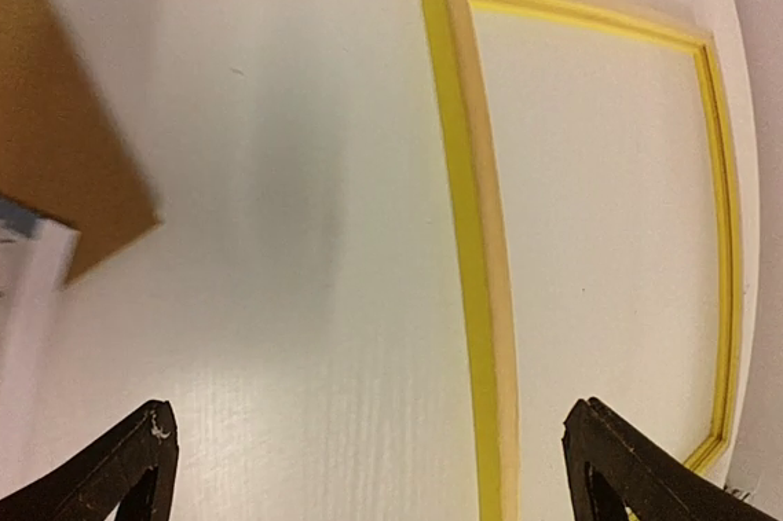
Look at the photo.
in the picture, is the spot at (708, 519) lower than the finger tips yes
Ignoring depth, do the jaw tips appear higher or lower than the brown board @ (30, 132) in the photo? lower
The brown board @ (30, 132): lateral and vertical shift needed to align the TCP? 0.128 m to the left, then 0.047 m up
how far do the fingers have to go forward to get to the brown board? 0.076 m
